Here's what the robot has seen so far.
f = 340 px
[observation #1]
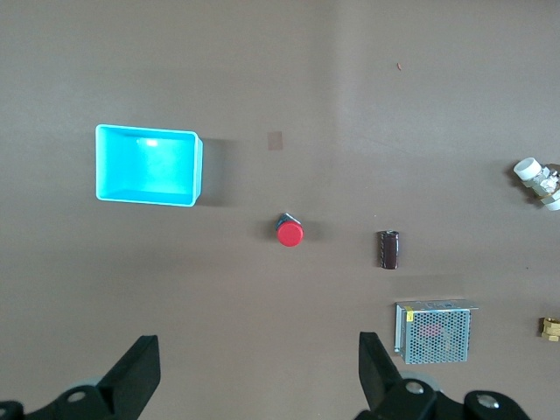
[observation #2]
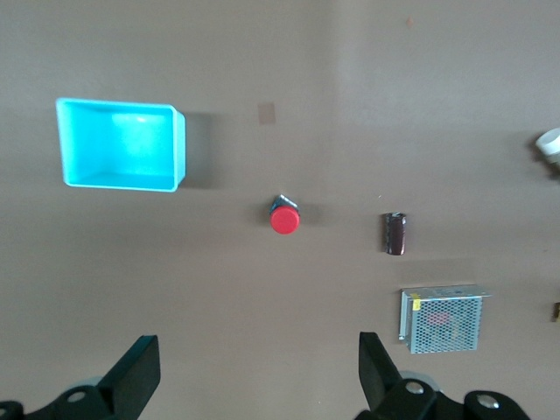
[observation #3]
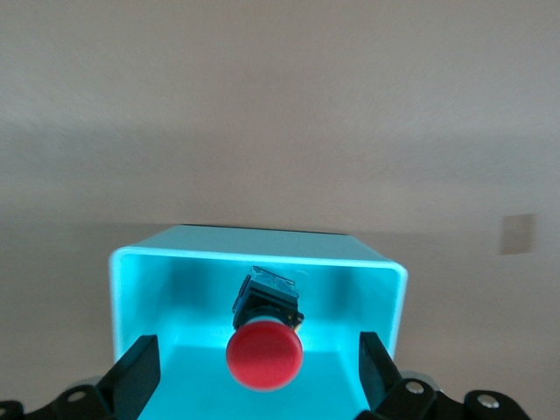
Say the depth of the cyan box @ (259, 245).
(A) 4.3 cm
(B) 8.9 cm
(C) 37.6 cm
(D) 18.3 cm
(D)
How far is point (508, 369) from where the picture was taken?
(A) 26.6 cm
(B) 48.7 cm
(A)
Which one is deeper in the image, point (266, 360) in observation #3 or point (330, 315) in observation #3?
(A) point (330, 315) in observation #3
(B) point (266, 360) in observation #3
(A)
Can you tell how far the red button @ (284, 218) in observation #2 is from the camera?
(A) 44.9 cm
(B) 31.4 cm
(A)
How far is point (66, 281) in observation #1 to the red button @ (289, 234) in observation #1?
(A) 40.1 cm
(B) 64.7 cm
(A)
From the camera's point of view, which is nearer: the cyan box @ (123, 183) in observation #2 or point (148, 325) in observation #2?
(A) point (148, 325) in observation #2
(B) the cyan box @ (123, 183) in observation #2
(B)
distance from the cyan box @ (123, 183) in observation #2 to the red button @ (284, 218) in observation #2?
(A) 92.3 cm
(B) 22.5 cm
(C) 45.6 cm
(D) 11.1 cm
(B)
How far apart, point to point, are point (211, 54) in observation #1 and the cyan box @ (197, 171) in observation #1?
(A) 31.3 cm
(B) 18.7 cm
(B)
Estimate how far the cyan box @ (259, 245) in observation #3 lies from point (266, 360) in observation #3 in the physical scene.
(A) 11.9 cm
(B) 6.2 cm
(B)
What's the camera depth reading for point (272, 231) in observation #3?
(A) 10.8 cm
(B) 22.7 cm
(B)
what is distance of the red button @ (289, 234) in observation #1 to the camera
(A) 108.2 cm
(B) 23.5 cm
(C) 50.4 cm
(C)
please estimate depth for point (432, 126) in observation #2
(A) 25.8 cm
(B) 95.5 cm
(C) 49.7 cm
(C)
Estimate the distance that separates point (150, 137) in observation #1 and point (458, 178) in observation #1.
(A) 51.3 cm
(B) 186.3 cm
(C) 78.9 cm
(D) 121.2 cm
(A)
